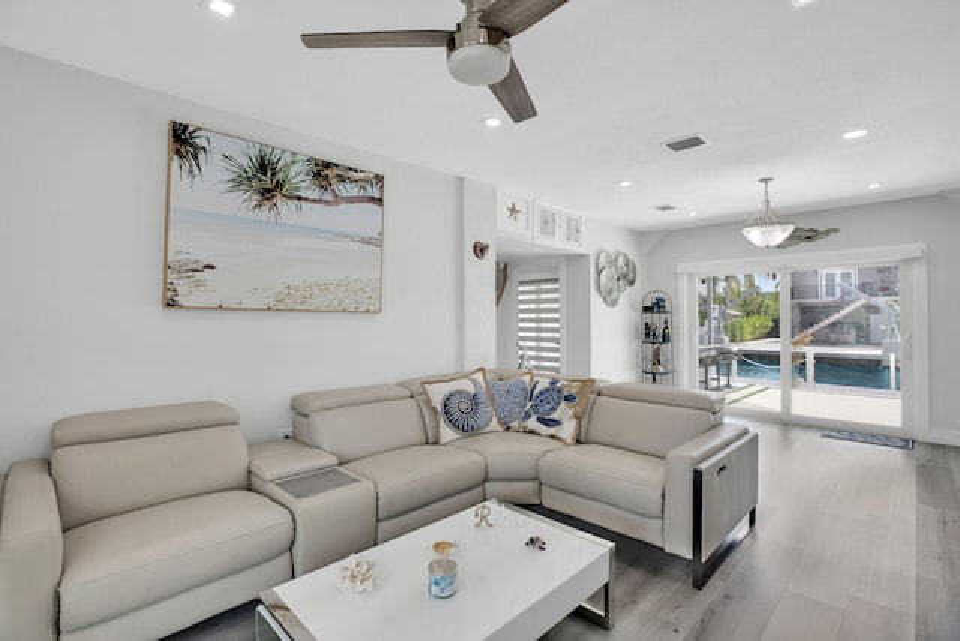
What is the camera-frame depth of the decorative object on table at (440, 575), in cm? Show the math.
Opposite edges: (442, 556), (442, 599)
Physical span across the view ~ 14.3 cm
Apparent span = 599 - 556 = 43 px
Focal length ~ 470 px
Distance from the camera = focal length * physical span / apparent span = 470 * 14.3 / 43 = 156.3 cm
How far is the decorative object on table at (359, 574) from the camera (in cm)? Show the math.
Opposite edges: (356, 554), (356, 593)
Physical span across the view ~ 13.3 cm
Apparent span = 593 - 554 = 39 px
Distance from the camera = focal length * physical span / apparent span = 470 * 13.3 / 39 = 160.3 cm
